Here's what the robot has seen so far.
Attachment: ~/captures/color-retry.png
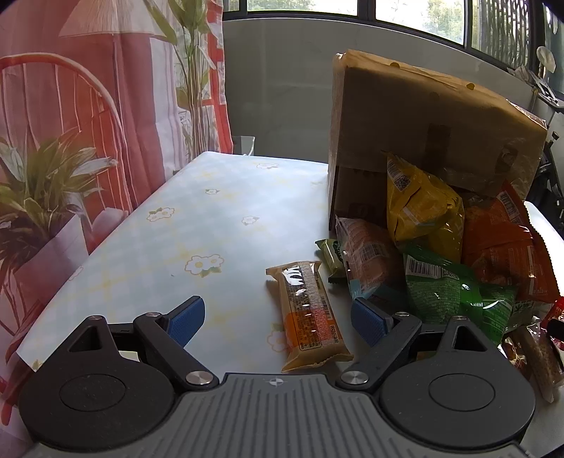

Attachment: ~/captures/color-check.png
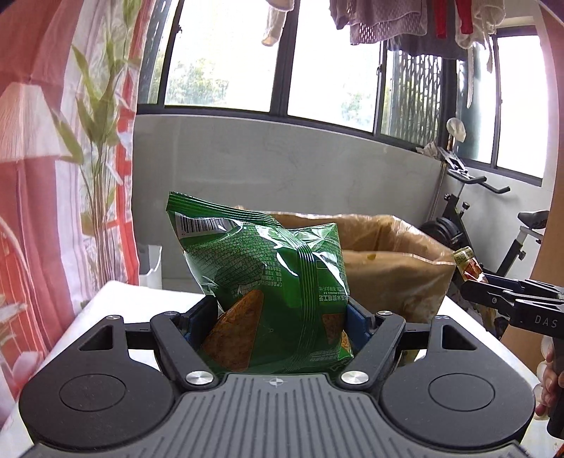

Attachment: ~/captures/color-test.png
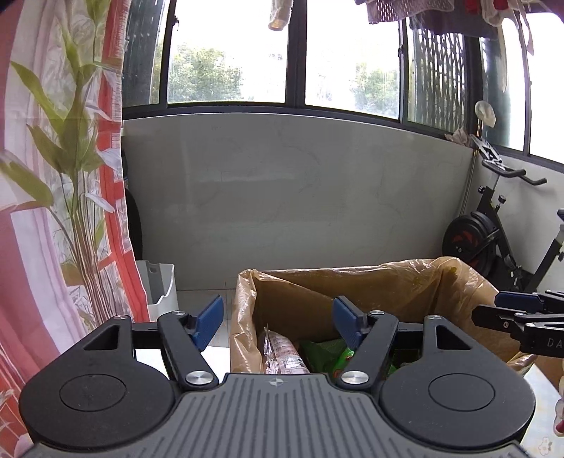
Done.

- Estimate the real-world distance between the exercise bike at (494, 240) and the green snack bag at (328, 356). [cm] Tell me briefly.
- Straight line: 148.1 cm.
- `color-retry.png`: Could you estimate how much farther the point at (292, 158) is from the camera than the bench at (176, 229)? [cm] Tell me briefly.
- Looks like 122.0 cm.
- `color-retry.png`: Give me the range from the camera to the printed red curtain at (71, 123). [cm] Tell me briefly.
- 25.7 cm or so.
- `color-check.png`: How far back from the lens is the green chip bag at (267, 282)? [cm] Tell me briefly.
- Looks like 11.5 cm.
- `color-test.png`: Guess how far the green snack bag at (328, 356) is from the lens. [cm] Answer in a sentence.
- It's about 29.5 cm away.
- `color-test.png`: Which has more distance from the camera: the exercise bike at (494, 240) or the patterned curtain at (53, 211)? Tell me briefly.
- The exercise bike, by depth.
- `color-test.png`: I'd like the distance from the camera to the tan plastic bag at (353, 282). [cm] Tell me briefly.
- Approximately 30.8 cm.
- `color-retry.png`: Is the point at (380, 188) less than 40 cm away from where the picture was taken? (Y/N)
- Y
